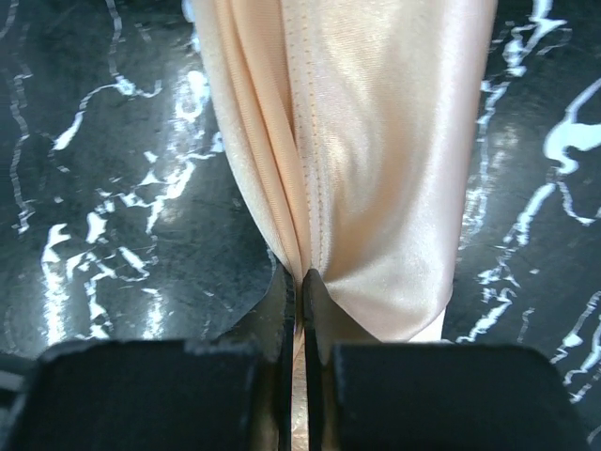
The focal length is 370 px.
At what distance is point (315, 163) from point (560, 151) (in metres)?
0.087

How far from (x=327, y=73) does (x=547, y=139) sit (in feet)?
0.266

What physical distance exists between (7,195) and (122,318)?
71mm

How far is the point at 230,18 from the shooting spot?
11.2 cm

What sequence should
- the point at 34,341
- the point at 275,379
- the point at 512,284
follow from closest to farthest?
the point at 275,379 → the point at 512,284 → the point at 34,341

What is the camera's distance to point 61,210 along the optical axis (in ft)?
0.496

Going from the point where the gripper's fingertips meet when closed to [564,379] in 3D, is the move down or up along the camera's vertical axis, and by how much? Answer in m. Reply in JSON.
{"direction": "down", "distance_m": 0.052}

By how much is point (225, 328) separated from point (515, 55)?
156 millimetres

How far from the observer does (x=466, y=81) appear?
109 mm

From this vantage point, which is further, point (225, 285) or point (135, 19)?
point (225, 285)

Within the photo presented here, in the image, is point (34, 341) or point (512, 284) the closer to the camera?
point (512, 284)

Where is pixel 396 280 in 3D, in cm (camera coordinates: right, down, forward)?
(3.5, 1.9, 13.8)

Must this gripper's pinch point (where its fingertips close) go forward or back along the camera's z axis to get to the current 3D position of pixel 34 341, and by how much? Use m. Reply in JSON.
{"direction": "forward", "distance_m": 0.034}

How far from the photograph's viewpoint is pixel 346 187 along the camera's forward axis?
12.9 cm

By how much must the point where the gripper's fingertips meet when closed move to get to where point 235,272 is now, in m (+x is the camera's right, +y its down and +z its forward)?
(-0.028, -0.001, 0.009)

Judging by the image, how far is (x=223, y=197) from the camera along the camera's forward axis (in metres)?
0.145

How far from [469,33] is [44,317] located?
0.212 m

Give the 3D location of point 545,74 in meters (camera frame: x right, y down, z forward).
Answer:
(0.079, -0.051, 0.119)

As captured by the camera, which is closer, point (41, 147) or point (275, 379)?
point (275, 379)

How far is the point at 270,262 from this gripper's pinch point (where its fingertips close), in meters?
0.015

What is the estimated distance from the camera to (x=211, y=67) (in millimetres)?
118

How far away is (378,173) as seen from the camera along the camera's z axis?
0.126m

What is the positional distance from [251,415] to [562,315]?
0.553 feet

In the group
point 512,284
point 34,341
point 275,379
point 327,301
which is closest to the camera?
point 275,379

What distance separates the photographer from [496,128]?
127mm

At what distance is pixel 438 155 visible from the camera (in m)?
0.119

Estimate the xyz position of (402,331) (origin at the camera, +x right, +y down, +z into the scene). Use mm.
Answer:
(40, 41, 149)
